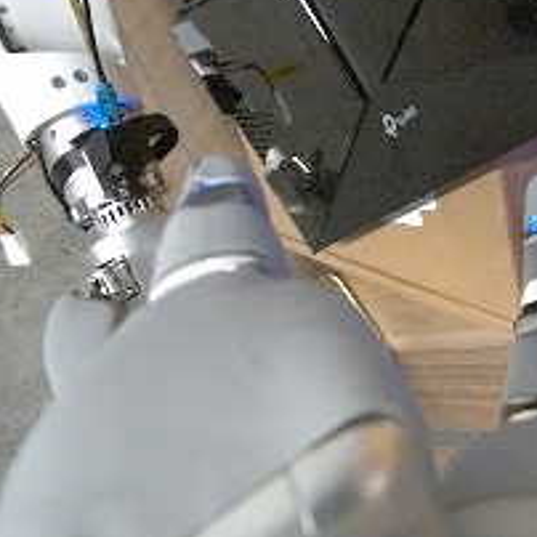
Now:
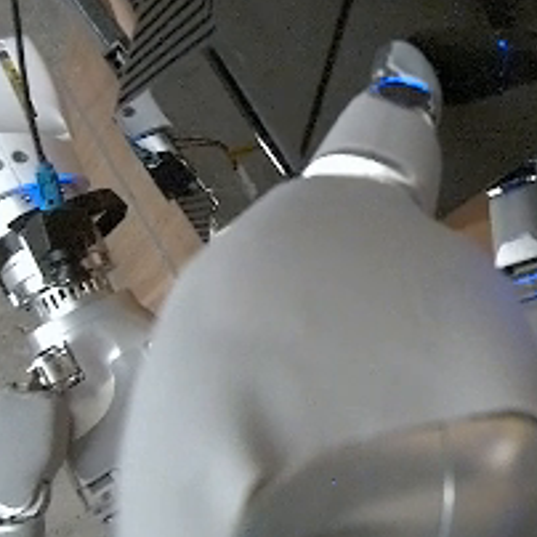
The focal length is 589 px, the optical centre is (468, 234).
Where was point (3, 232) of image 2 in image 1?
[66, 149]
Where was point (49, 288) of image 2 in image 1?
[109, 203]
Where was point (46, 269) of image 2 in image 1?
[107, 184]
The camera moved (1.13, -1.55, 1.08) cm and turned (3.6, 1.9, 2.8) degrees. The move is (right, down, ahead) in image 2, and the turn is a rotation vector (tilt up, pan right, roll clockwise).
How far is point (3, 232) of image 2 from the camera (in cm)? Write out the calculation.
Same point in image 1: (66, 149)
Lens distortion: small, but non-square pixels can throw off triangulation
Depth by eye ≈ 36.3 cm
